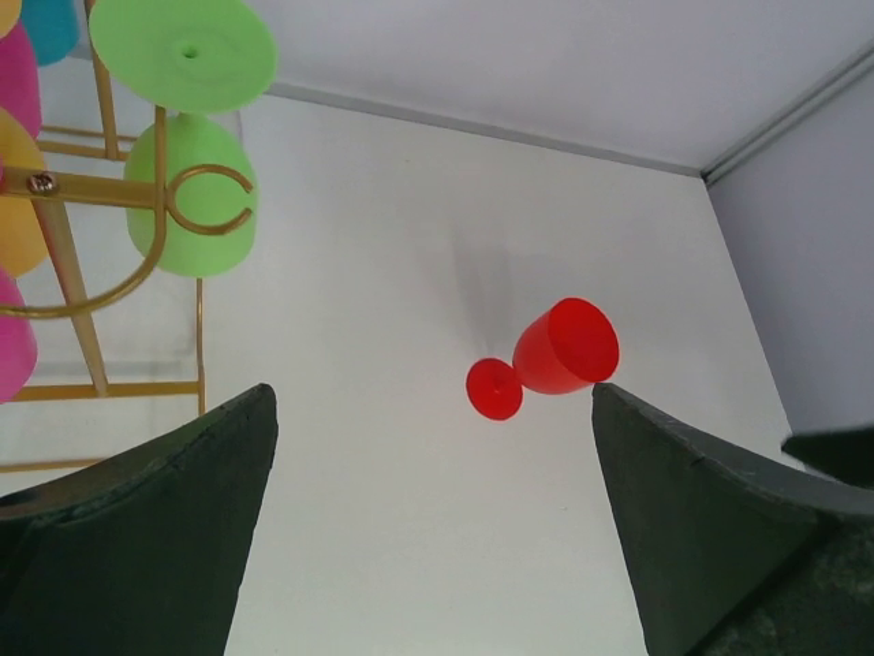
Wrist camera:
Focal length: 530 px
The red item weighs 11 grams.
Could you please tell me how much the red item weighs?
The red item weighs 11 grams.
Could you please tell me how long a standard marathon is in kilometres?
About 42.2 kilometres
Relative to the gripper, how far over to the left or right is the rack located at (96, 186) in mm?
127 mm to the left, approximately.
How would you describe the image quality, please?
Slightly soft and grainy
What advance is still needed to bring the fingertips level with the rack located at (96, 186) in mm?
About 87 mm along the axis.
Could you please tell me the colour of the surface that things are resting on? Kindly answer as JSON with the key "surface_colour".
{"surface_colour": "white"}
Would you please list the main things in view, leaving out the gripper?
Red goblet, metal rack, colourful plastic cups
